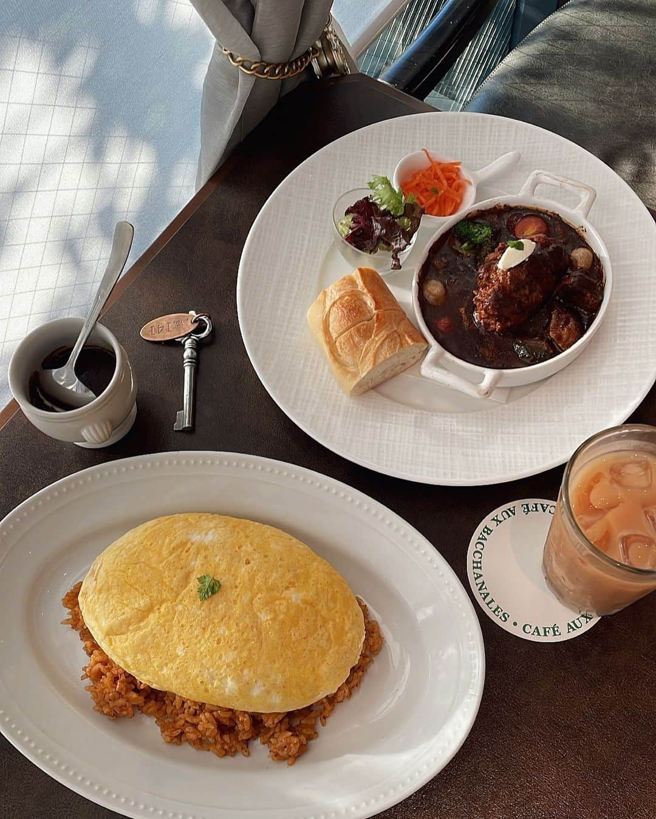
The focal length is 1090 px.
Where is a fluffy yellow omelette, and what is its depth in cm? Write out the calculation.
Position in the image: (229, 629)
Opposite edges: (84, 580), (359, 646)
Size in the image = √((359 − 84)² + (646 − 580)²) = 283 px
Actual size ≈ 17.5 cm
Depth = focal length × actual size ÷ size in the image = 1090 × 17.5 ÷ 283 = 67.4 cm
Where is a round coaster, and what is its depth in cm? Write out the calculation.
Position in the image: (519, 573)
Opposite edges: (496, 509), (545, 642)
Size in the image = √((545 − 496)² + (642 − 509)²) = 142 px
Actual size ≈ 9.3 cm
Depth = focal length × actual size ÷ size in the image = 1090 × 9.3 ÷ 142 = 71.4 cm
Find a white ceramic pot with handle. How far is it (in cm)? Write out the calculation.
Position in the image: (536, 372)
Opposite edges: (460, 391), (578, 182)
Size in the image = √((578 − 460)² + (391 − 182)²) = 240 px
Actual size ≈ 17.0 cm
Depth = focal length × actual size ÷ size in the image = 1090 × 17.0 ÷ 240 = 77.2 cm
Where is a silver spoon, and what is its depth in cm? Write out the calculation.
Position in the image: (67, 372)
Opposite edges: (60, 400), (129, 222)
Size in the image = √((129 − 60)² + (400 − 222)²) = 191 px
Actual size ≈ 12.6 cm
Depth = focal length × actual size ÷ size in the image = 1090 × 12.6 ÷ 191 = 71.9 cm
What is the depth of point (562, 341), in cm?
76.3
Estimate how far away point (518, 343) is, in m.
0.774
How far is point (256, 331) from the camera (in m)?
0.787
